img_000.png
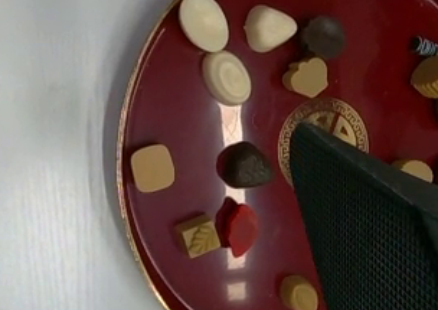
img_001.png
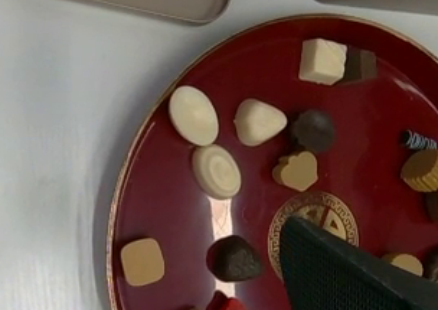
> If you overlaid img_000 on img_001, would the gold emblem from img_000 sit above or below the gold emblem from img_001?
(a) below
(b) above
(b)
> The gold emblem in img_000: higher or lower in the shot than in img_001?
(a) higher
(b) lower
(a)
